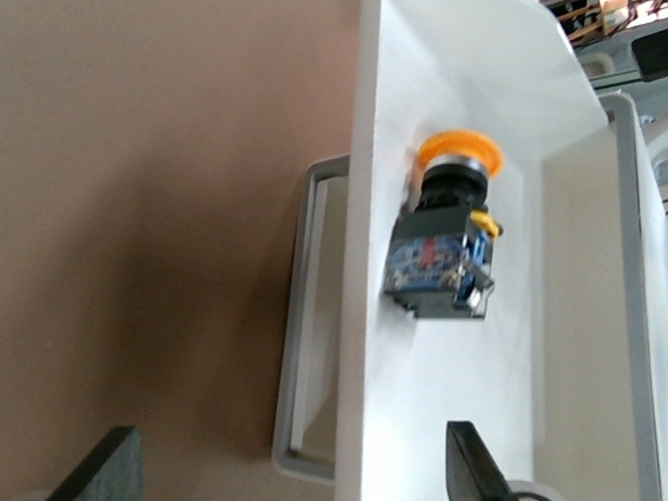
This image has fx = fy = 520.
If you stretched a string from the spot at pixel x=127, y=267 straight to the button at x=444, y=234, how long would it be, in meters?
0.234
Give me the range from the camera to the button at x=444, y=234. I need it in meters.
0.212
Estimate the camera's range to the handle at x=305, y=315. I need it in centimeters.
47.3
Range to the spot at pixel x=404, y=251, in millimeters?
219
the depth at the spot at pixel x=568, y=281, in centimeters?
36.9
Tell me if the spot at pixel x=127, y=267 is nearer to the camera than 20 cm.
no
